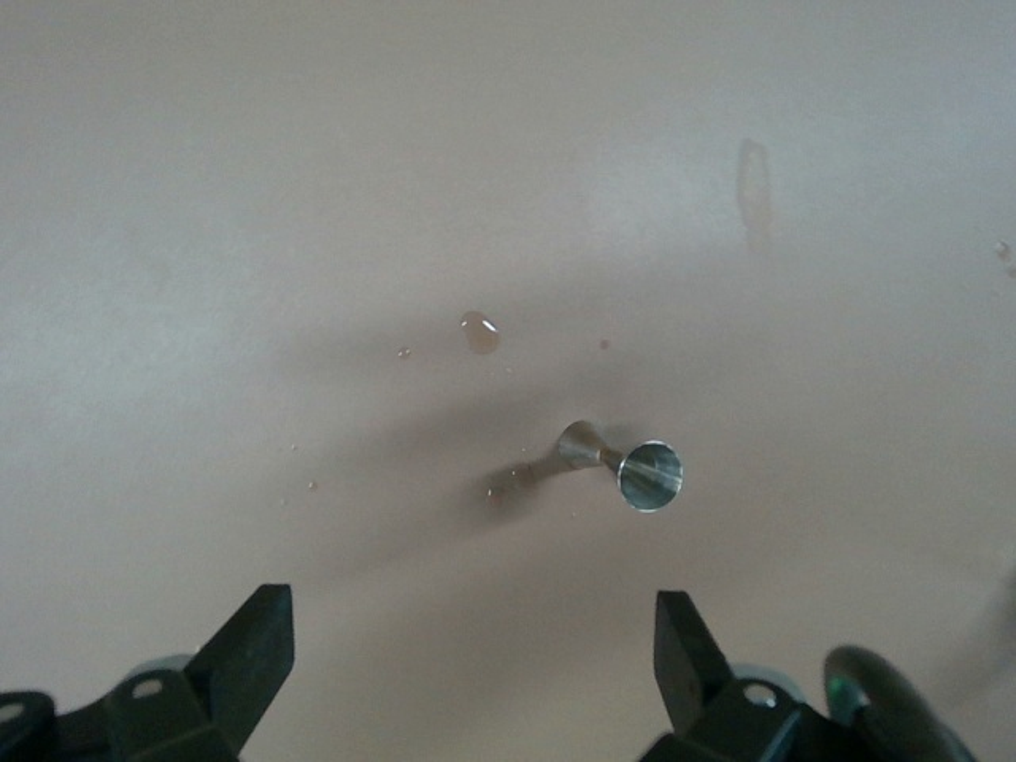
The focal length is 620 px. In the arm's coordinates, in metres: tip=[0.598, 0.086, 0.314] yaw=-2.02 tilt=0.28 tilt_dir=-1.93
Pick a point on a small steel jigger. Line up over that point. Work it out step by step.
Small steel jigger: at (627, 465)
Where the gripper would land: (383, 445)
Offset right in the picture: about 0.159 m
Offset up in the picture: about -0.010 m
Picture right, in the arm's axes = (cos(yaw), sin(yaw)) = (cos(-2.02), sin(-2.02)) = (-0.434, -0.901)
Picture up, in the arm's axes = (-sin(yaw), cos(yaw)) = (0.901, -0.434)
Move = offset right * picture right + offset up * picture up = 0.159 * (-0.434, -0.901) + (-0.010) * (0.901, -0.434) = (-0.078, -0.139) m
Target = tip + move = (0.598, 0.086) + (-0.078, -0.139) = (0.520, -0.053) m
Distance to move = sqrt((-0.078)^2 + (-0.139)^2) = 0.159 m
Lined up to begin with (within 0.02 m)? 0.159 >= 0.02, so no
